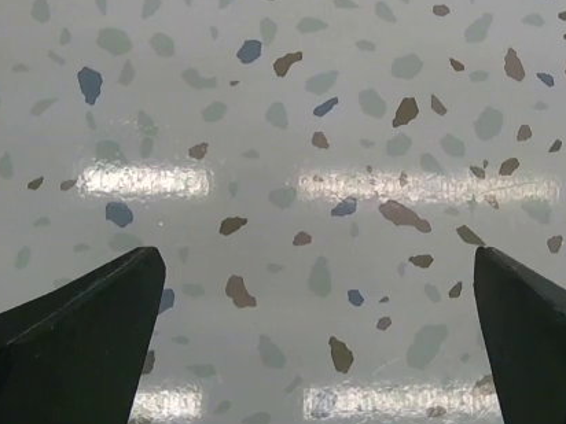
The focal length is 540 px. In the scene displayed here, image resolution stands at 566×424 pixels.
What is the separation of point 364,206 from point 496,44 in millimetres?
128

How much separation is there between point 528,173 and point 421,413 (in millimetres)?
146

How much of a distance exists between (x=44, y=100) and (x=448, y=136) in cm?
22.4

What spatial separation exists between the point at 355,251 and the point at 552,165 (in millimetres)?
127

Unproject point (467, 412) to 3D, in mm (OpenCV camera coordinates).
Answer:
(99, 107, 284)

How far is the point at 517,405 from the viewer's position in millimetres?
113

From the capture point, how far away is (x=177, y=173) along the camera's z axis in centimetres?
29.6

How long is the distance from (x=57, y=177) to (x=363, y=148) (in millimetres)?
165

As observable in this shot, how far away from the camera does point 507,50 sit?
30.2cm

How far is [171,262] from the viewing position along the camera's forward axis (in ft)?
0.958

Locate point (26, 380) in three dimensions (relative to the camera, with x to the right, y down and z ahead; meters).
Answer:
(-0.040, 0.027, 0.092)

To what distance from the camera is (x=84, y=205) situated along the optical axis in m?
0.295

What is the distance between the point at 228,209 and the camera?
0.294 metres

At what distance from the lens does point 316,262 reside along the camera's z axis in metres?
0.291

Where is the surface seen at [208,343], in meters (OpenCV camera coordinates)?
(-0.038, 0.068, 0.288)

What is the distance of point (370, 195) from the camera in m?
0.295

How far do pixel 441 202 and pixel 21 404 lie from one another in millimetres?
244

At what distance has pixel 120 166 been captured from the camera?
0.974ft
